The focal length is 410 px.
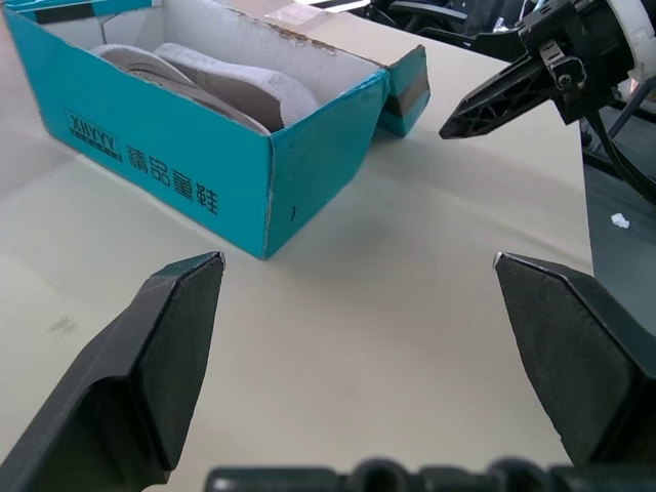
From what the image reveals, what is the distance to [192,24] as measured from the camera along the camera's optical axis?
0.35m

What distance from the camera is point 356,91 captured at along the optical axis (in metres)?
0.25

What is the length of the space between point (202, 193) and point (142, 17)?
210 millimetres

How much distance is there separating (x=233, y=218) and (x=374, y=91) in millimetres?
128

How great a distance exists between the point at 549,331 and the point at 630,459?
0.02 metres

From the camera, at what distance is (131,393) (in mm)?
59

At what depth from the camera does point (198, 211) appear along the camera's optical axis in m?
0.26

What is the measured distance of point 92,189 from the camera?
28.3 centimetres

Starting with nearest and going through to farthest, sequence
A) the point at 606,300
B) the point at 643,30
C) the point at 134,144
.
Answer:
1. the point at 606,300
2. the point at 643,30
3. the point at 134,144

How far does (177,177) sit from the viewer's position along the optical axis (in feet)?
0.83

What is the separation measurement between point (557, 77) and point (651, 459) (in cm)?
22.7

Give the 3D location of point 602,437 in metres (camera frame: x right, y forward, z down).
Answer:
(0.045, 0.065, 0.031)

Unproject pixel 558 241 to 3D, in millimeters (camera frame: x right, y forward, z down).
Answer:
(191, 329, -8)

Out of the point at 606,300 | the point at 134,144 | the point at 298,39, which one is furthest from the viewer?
the point at 298,39

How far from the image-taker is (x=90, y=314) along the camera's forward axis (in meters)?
0.22

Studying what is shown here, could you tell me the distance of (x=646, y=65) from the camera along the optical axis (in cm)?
20.7

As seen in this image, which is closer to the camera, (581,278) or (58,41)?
(581,278)

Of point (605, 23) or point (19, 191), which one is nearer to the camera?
point (605, 23)

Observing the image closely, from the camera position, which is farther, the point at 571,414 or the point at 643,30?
the point at 643,30

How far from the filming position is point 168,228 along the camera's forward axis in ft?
0.88

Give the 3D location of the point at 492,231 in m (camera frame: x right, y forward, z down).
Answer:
(0.134, 0.325, -0.016)

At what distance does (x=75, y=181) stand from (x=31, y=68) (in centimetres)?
8.0

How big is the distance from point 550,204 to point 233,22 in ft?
1.06
